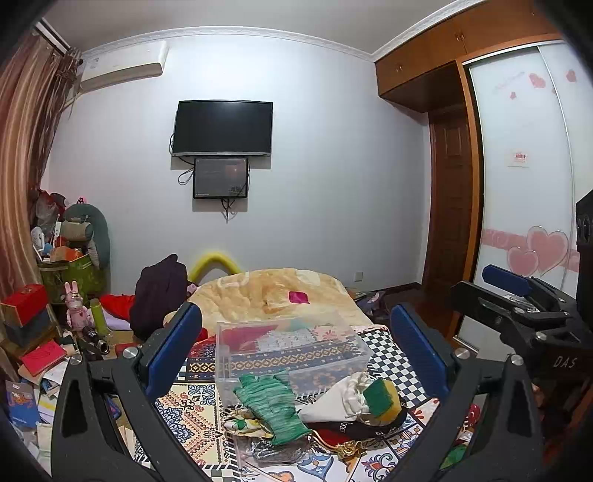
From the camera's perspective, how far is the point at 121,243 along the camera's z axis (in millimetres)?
1379

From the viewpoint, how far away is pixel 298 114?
165.3 cm

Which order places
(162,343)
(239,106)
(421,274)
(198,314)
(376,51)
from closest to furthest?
1. (162,343)
2. (198,314)
3. (239,106)
4. (376,51)
5. (421,274)

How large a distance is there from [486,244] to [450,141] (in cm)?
130.6

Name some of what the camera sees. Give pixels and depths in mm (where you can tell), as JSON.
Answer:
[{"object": "green knit glove", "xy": [272, 406], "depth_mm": 232}, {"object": "yellow-green sponge", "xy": [382, 400], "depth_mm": 223}, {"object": "wardrobe", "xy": [519, 185]}, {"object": "black cloth", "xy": [356, 426], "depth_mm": 216}, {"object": "white drawstring pouch", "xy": [339, 402], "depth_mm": 257}, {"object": "yellow blanket", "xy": [274, 297], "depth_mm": 920}]

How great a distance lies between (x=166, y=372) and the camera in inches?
2.66

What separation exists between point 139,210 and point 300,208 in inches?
49.90

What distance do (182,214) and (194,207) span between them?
108mm

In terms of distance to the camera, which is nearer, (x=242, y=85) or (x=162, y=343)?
(x=162, y=343)

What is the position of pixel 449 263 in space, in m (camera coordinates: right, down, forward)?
(1.533, 0.241, 1.927)

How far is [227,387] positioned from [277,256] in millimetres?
1537

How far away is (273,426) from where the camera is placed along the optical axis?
208 millimetres

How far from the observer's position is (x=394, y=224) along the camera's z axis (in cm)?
212.4

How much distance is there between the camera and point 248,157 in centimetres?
159.5

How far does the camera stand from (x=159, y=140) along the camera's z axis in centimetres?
136.4

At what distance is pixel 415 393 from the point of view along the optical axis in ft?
0.98

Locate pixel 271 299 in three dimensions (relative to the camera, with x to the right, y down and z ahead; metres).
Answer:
(-0.105, 0.247, 0.906)

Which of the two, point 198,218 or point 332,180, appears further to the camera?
point 332,180
